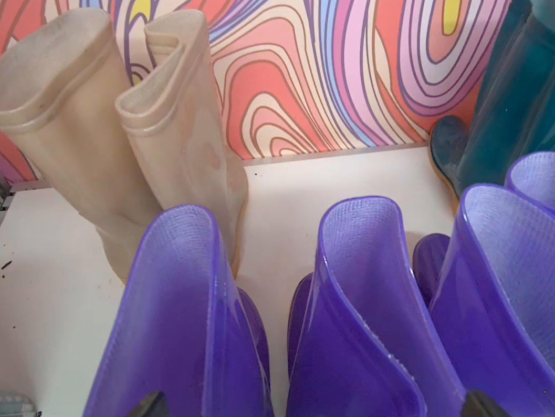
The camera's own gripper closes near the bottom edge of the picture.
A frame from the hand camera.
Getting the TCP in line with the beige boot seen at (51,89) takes 192 mm to the left and 47 mm up.
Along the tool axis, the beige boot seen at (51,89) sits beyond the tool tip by 205 mm.
